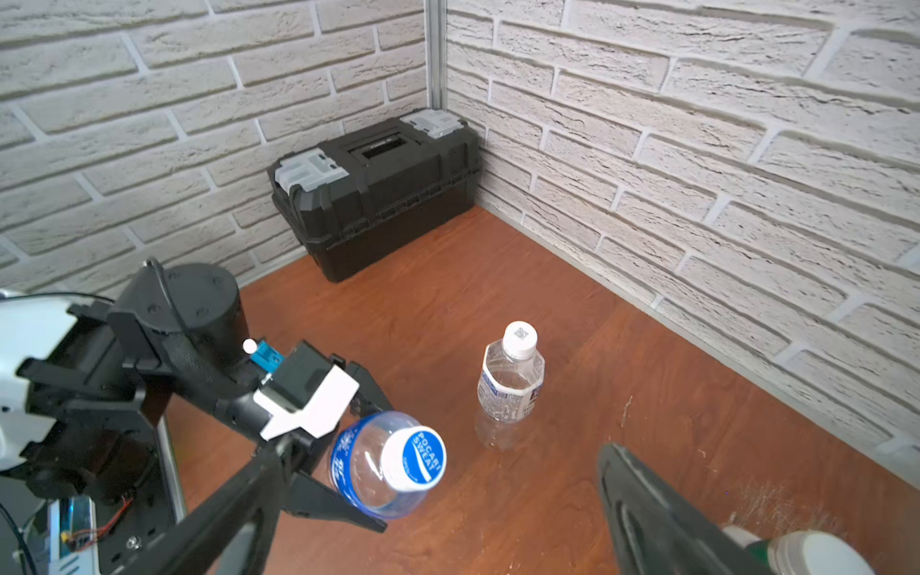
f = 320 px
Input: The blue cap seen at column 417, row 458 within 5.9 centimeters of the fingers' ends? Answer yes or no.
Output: no
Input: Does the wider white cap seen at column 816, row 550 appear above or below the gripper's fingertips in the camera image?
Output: In the camera image, the wider white cap seen at column 816, row 550 is below the gripper's fingertips.
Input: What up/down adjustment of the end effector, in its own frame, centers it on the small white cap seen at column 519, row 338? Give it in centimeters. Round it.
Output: It's 9 centimeters down in the gripper's frame.
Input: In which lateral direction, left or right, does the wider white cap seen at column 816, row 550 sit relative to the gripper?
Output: From what I can see, right.
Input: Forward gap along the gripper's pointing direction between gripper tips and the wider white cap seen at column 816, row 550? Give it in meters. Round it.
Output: 0.06 meters.
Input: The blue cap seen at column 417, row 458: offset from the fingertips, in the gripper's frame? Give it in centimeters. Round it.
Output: The gripper should go 1 centimeter to the left, 6 centimeters down and 5 centimeters forward.
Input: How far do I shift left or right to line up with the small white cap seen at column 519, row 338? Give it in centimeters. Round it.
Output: Approximately 7 centimeters to the right.
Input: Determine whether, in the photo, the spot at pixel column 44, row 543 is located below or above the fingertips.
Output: The spot at pixel column 44, row 543 appears below the fingertips in the photo.
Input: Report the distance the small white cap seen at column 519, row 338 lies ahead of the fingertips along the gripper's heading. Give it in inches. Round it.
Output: 7 inches from the fingertips.
